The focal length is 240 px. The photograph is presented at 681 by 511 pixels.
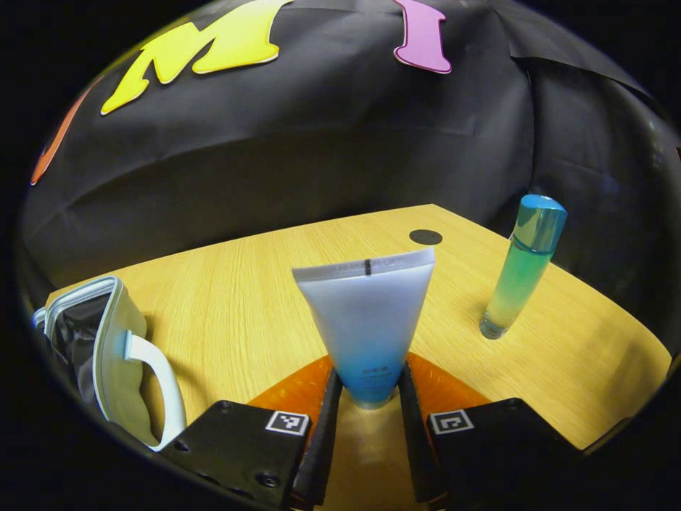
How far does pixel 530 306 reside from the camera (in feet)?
0.60

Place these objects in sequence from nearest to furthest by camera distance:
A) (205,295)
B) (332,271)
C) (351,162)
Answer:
(332,271)
(205,295)
(351,162)

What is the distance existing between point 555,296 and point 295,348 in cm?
30.2

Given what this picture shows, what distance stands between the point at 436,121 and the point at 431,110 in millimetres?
32

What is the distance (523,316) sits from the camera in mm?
176

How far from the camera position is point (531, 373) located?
0.12 meters

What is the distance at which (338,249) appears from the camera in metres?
0.31

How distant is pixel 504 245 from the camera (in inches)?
11.80

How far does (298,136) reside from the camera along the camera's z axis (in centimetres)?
32.9

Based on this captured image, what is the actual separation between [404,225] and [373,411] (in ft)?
1.04

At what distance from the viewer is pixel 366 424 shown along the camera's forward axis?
4.47 inches

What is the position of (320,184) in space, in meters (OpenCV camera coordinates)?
(-0.037, -0.141, 0.393)

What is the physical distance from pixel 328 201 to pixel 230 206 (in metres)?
0.18

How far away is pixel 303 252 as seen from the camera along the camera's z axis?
30.6cm

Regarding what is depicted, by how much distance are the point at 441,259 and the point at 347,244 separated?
0.417 ft

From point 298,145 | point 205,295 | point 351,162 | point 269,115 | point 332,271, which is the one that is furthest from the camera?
point 351,162

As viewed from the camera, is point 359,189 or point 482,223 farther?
point 482,223

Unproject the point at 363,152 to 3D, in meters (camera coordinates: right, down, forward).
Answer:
(0.036, -0.212, 0.384)

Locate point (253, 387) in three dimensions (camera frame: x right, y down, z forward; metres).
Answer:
(-0.070, 0.112, 0.141)

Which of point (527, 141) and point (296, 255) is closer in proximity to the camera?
point (296, 255)

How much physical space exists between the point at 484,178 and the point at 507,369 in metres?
0.52

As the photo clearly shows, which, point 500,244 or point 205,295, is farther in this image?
point 500,244

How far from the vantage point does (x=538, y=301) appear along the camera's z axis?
0.19 m
